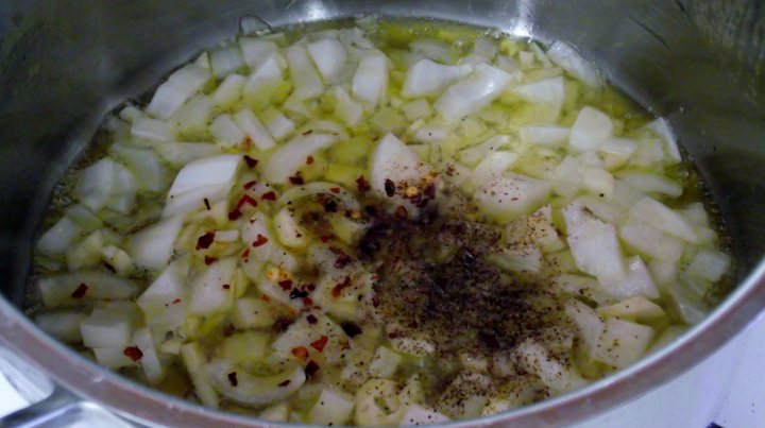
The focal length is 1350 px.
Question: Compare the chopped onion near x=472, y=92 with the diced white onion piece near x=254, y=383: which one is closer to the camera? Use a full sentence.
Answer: Checking the chopped onion near x=472, y=92 against the diced white onion piece near x=254, y=383, the one with less depth is the diced white onion piece.

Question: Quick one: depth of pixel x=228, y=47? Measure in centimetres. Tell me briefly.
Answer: The range from the camera to pixel x=228, y=47 is 44.4 cm.

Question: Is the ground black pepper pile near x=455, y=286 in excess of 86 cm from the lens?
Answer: no

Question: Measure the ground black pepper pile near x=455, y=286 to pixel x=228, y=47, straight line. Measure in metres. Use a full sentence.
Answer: The vector from the ground black pepper pile near x=455, y=286 to pixel x=228, y=47 has a length of 0.130 m.

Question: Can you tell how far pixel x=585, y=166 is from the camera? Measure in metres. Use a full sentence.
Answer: From where the picture was taken, pixel x=585, y=166 is about 0.397 m away.

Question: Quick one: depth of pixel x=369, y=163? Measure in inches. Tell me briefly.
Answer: The range from the camera to pixel x=369, y=163 is 15.8 in.

